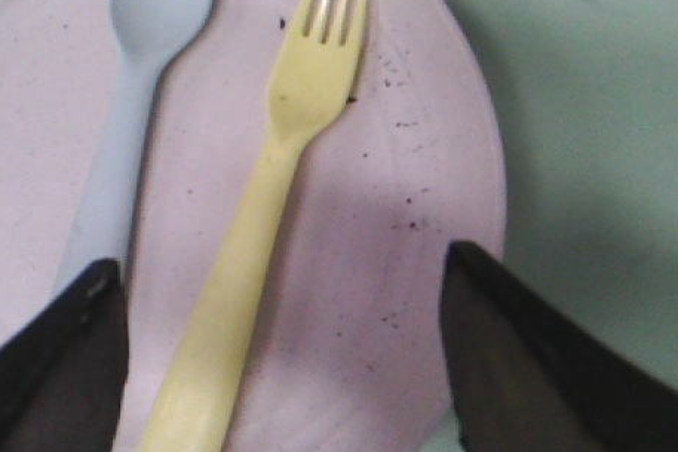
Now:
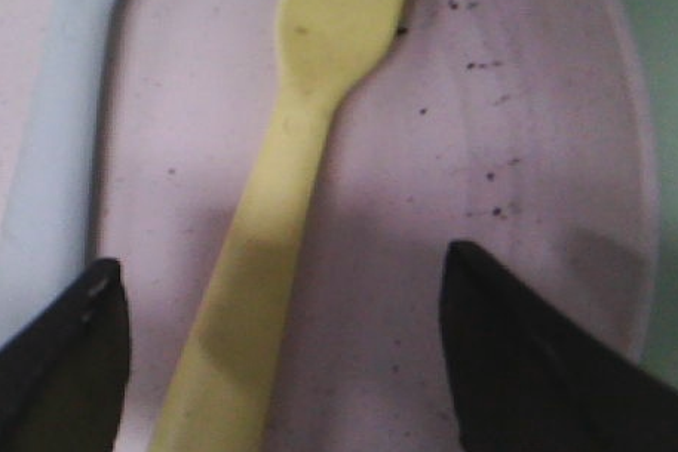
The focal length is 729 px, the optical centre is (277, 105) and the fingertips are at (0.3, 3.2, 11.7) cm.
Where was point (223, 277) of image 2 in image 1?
[220, 264]
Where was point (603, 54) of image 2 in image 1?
[476, 118]
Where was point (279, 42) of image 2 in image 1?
[268, 105]
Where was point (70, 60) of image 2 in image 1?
[127, 113]
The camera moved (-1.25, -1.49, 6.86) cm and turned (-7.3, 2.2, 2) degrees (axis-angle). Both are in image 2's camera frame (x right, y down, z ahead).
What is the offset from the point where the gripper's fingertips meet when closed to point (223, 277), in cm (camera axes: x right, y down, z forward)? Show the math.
Same point in image 1: (220, 264)
Lens distortion: small
With the camera's turn undone = (220, 264) rotated by (7.3, -2.2, -2) degrees = (197, 172)
Disparity in y = 172 - 277 = -105 px
Pixels from centre = 172 - 105 = 67 px
Depth = (focal length * move down - pixels from centre * move ahead) / disparity = (729 * (-1.49) - 67 * 6.86) / (-105) = (-1086.21 - 459.62) / (-105) = -1545.83 / (-105) = 14.7 cm
Right of the camera = (x - centre x) * depth / focal length = (223 - 277) * 14.7 / 729 = -1.1 cm
Down from the camera = (y - centre y) * depth / focal length = (277 - 105) * 14.7 / 729 = 3.5 cm
From the fingertips = (right, down, depth) - fingertips = (-1.1, 3.5, 14.7) - (0.3, 3.2, 11.7) = (-1.4, 0.3, 3.0) cm
Would the fingertips close on that exact spot? no
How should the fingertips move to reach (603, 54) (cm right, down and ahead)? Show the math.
Same point in image 1: (476, 118)
Lens distortion: small
With the camera's turn undone = (476, 118) rotated by (7.3, -2.2, -2) degrees = (446, 19)
Disparity in x = 446 - 603 = -157 px
Pixels from centre = 446 - 277 = 169 px
Depth = (focal length * move right - pixels from centre * move ahead) / disparity = (729 * (-1.25) - 169 * 6.86) / (-157) = (-911.25 - 1159.34) / (-157) = -2070.59 / (-157) = 13.2 cm
Right of the camera = (x - centre x) * depth / focal length = (603 - 277) * 13.2 / 729 = 5.9 cm
Down from the camera = (y - centre y) * depth / focal length = (54 - 105) * 13.2 / 729 = -0.9 cm
From the fingertips = (right, down, depth) - fingertips = (5.9, -0.9, 13.2) - (0.3, 3.2, 11.7) = (5.6, -4.1, 1.5) cm
Would the fingertips close on that exact spot? no
